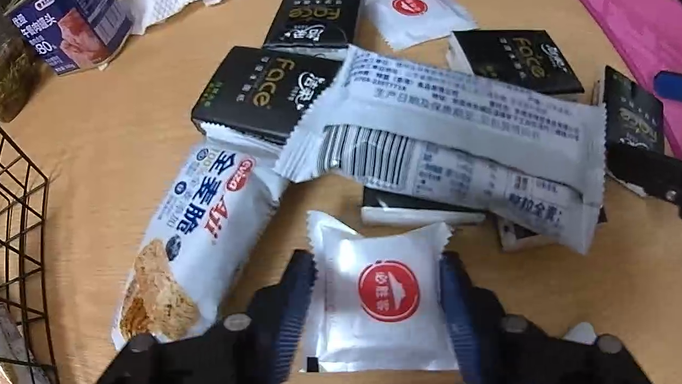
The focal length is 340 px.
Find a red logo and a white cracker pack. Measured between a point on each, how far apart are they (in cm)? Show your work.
Red logo: at (389, 294), depth ~ 10.6 cm
White cracker pack: at (219, 203), depth ~ 10.8 cm
Gap across the image ~ 6.6 cm
Depth gap = 10.8 - 10.6 = 0.2 cm
Distance = sqrt(gap across the image**2 + depth gap**2) = sqrt(6.6**2 + 0.2**2) = 6.6 cm
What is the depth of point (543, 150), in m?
0.097
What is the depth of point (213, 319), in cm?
9.5
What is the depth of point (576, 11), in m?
0.208
